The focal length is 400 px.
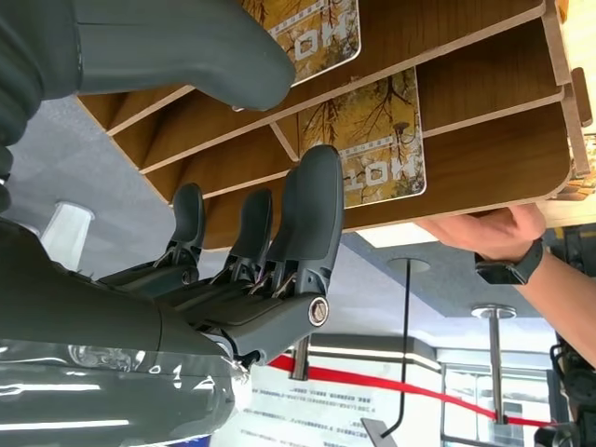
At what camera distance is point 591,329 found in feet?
1.521

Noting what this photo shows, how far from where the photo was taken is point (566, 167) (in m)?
0.131

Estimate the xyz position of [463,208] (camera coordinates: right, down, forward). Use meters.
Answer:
(0.061, -0.006, 0.148)

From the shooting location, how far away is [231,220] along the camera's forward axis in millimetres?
233

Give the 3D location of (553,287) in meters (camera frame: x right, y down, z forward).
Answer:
(0.289, 0.072, 0.453)

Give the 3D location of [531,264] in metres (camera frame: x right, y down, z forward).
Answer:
(0.249, 0.044, 0.428)

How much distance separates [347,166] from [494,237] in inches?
11.42

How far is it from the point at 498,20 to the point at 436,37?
1.8 cm

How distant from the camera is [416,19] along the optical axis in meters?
0.131

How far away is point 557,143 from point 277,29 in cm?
10.2

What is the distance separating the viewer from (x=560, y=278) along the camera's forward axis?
0.453 m

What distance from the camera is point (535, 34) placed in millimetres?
128

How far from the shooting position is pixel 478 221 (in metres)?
0.377

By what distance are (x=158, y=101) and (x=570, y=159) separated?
0.524ft

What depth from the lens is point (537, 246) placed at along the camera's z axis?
16.69 inches

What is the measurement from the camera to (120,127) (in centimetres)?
19.8

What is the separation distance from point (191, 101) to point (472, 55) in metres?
0.133
